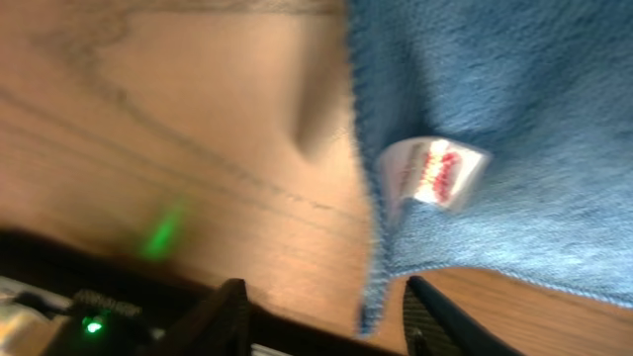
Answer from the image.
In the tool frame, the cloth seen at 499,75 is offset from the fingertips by 4.0 cm to the right, 6.2 cm up and 0.2 cm forward.
